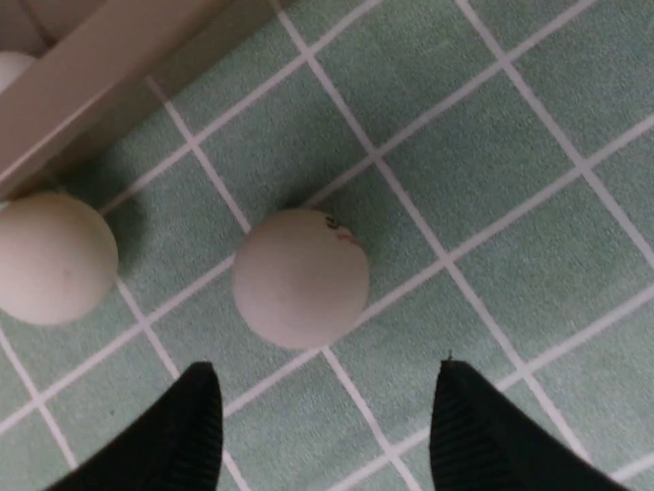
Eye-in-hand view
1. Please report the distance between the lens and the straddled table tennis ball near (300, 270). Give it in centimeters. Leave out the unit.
16.3
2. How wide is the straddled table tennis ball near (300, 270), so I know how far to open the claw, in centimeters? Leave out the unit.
3.8
